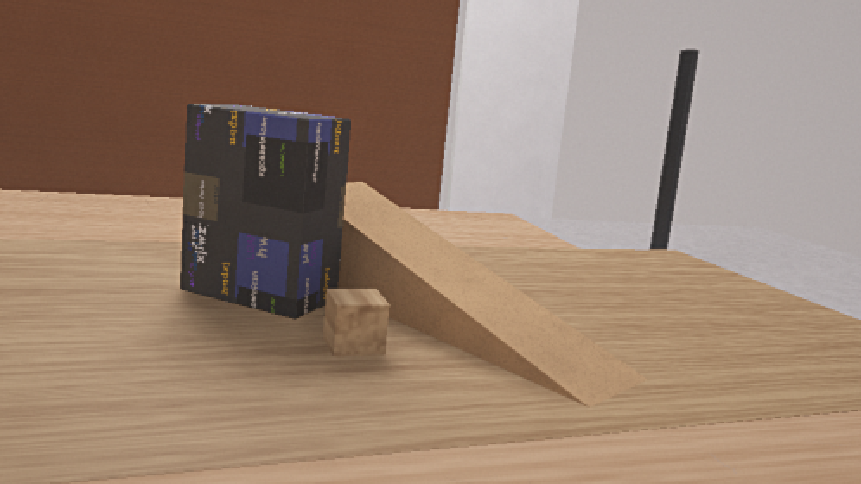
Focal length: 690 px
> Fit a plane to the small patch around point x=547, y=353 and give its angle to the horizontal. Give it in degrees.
15°
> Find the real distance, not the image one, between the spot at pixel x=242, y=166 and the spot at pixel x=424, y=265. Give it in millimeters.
93 millimetres
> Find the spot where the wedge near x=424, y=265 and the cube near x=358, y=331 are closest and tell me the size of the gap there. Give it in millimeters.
23 millimetres
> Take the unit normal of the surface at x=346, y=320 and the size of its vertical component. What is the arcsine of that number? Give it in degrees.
1°
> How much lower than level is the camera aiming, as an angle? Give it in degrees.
13°
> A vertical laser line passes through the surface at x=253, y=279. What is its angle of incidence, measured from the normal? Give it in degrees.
90°
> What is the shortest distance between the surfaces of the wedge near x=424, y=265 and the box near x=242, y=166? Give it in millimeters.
7 millimetres
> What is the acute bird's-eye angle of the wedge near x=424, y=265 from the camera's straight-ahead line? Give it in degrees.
46°
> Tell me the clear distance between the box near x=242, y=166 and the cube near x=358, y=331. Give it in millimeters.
23 millimetres
